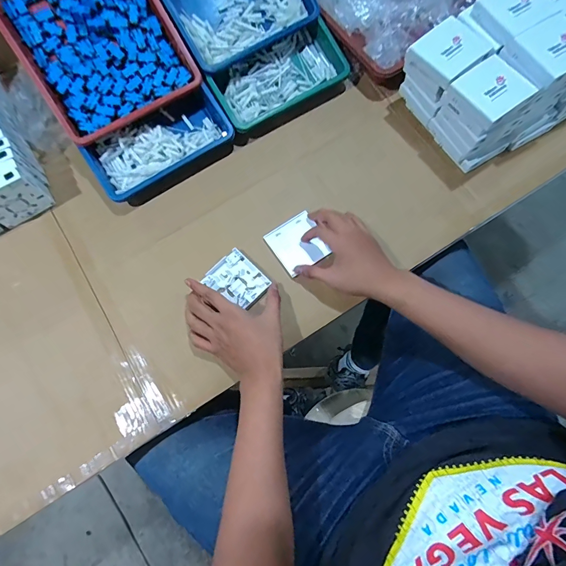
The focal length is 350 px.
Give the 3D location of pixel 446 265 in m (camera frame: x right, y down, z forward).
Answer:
(0.265, -0.029, 0.567)

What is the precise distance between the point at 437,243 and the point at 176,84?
514 mm

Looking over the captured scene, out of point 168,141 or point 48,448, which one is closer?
point 48,448

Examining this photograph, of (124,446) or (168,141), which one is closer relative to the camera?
(124,446)

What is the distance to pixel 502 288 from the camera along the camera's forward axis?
1.303m

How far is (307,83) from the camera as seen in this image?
24.56 inches

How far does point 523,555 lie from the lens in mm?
247

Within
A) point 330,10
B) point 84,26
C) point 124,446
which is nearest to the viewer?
point 124,446

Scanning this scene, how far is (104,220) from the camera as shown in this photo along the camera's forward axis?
23.23 inches

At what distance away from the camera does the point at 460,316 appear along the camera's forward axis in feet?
1.428

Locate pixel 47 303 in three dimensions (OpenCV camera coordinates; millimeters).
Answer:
(-379, 33, 566)

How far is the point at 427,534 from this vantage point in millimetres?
292

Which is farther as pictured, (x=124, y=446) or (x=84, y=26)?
(x=84, y=26)

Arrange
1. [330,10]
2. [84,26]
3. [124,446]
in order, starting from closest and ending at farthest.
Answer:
[124,446] → [84,26] → [330,10]

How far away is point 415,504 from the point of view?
31.1 centimetres

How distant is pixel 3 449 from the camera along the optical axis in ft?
1.701

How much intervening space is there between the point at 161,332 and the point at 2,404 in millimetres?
256

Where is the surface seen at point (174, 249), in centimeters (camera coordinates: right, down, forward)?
(-18.7, -5.7, 60.5)

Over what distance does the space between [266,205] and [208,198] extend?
0.336 ft

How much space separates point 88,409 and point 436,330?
1.695 ft

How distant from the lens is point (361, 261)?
49.0cm

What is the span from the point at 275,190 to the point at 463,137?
0.311 metres

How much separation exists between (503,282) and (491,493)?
48.20 inches
